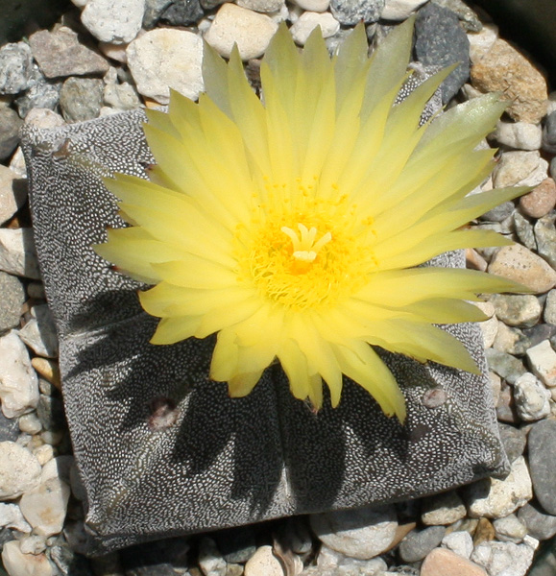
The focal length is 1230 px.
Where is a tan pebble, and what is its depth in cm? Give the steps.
Location: (512, 82)
Opposite edges: (486, 54), (544, 114)
Apparent size = sqrt((544 - 486)**2 + (114 - 54)**2) = 83 px
True size ~ 1.6 cm
Distance from the camera = focal length * true size / apparent size = 1230 * 1.6 / 83 = 23.7 cm
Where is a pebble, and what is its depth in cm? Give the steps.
Location: (357, 530)
Opposite edges: (313, 531), (396, 529)
Apparent size = sqrt((396 - 313)**2 + (531 - 529)**2) = 83 px
True size ~ 1.5 cm
Distance from the camera = focal length * true size / apparent size = 1230 * 1.5 / 83 = 22.2 cm
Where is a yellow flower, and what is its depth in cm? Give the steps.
Location: (312, 218)
Opposite edges: (99, 250), (517, 189)
Apparent size = sqrt((517 - 99)**2 + (250 - 189)**2) = 422 px
True size ~ 6.1 cm
Distance from the camera = focal length * true size / apparent size = 1230 * 6.1 / 422 = 17.8 cm
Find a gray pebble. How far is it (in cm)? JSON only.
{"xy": [421, 542], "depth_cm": 22.1}
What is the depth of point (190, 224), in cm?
17.5
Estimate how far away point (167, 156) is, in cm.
17.0
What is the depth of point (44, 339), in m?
0.22
